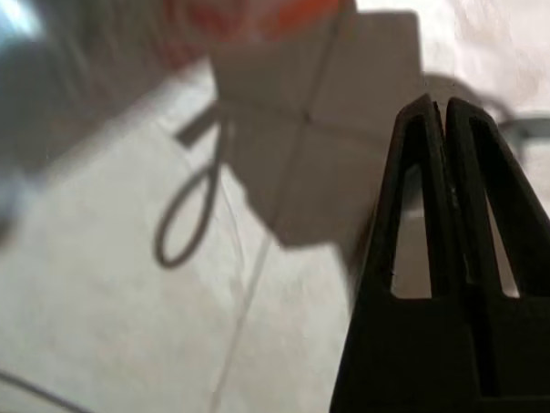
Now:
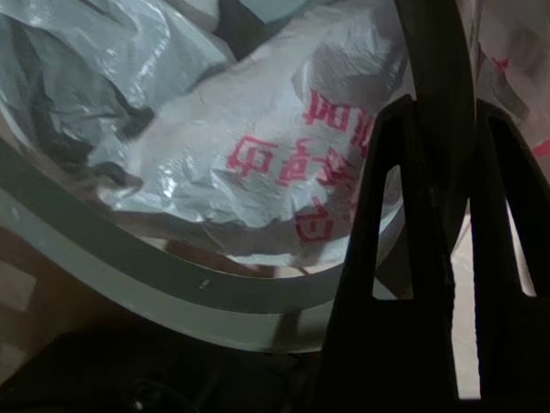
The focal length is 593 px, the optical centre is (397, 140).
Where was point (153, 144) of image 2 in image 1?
out of view
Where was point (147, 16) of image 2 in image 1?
out of view
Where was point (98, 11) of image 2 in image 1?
out of view
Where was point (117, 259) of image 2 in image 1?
out of view
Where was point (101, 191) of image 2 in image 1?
out of view
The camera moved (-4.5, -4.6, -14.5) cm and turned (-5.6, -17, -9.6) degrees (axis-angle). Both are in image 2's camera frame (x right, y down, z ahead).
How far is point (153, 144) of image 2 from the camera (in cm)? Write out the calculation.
In image 1: out of view, so can't triangulate
Depth: about 24.6 cm
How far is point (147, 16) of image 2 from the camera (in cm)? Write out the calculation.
In image 1: out of view, so can't triangulate
Depth: about 26.2 cm
